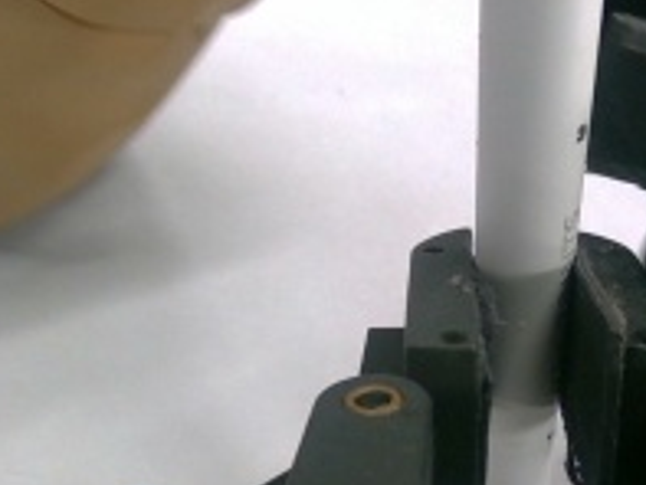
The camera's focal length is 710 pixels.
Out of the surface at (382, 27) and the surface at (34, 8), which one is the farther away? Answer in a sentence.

The farther one is the surface at (382, 27).

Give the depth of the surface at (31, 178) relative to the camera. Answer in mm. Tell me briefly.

134 mm from the camera.

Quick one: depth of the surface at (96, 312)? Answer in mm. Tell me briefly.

Close to 152 mm.

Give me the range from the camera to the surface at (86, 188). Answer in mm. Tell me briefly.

Looks like 169 mm.

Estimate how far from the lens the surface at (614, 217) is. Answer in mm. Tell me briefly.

Roughly 356 mm from the viewpoint.

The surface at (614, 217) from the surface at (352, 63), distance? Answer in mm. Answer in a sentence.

It's about 172 mm.

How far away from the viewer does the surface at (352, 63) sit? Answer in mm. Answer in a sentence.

It's roughly 273 mm from the lens.

